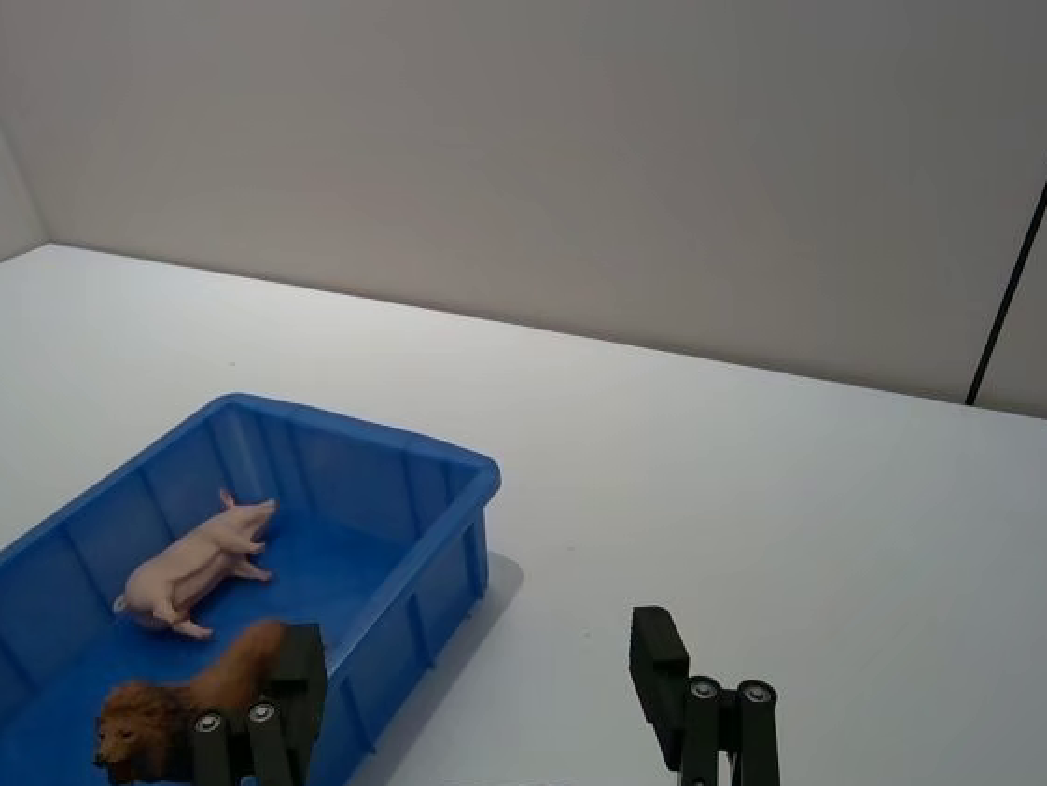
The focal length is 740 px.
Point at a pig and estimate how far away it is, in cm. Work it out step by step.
Location: (198, 559)
Edges: (147, 626), (274, 503)
Apparent size = √((274 − 147)² + (626 − 503)²) = 177 px
Physical size ≈ 9.1 cm
Depth = focal length × physical size ÷ apparent size = 740 × 9.1 ÷ 177 = 38.0 cm
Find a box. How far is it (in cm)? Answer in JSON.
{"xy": [364, 432], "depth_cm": 37.1}
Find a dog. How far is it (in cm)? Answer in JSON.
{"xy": [178, 710], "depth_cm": 25.6}
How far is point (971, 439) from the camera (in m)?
0.415
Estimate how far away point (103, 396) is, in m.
0.569
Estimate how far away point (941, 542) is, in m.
0.359
